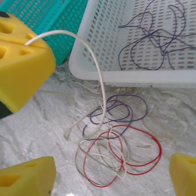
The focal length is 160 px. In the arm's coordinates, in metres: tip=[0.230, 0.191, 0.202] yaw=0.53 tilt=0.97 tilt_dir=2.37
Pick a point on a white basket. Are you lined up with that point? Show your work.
White basket: at (152, 76)
Spot straight below the gripper: (157, 175)
Error right in the image ≈ 0.024 m (measured parallel to the ground, though from here the point appears left of the landing spot)
Error up in the image ≈ 0.104 m
Image right, in the arm's axes = (cos(yaw), sin(yaw)) = (cos(0.53), sin(0.53)) = (0.863, 0.506)
Image up, in the arm's axes = (-sin(yaw), cos(yaw)) = (-0.506, 0.863)
Move = error right × image right + error up × image up = 0.024 × (0.863, 0.506) + 0.104 × (-0.506, 0.863) = (-0.032, 0.102) m
New position = tip + move = (0.230, 0.191) + (-0.032, 0.102) = (0.198, 0.293) m
Length of the move = √((-0.032)² + 0.102²) = 0.107 m
Lined up (within 0.02 m)? 0.107 ≥ 0.02, so no
